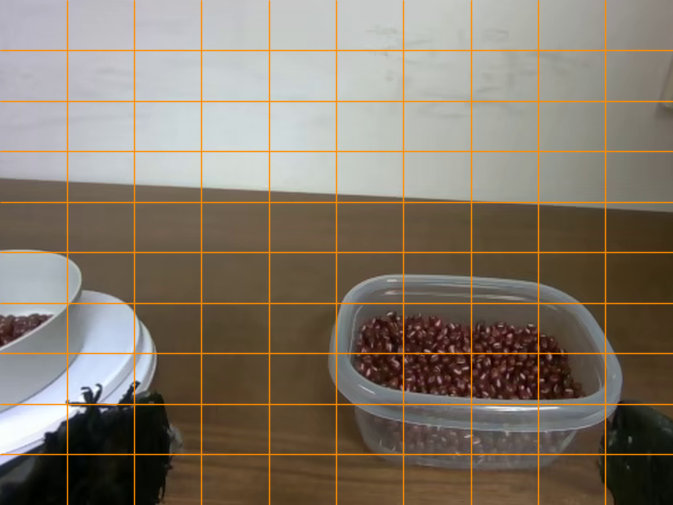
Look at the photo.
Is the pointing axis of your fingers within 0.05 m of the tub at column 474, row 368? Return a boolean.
false
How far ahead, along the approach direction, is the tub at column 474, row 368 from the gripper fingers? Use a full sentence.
Ignoring sideways offset, the tub at column 474, row 368 is ahead of the fingertips along the gripper's pointing direction by 0.160 m.
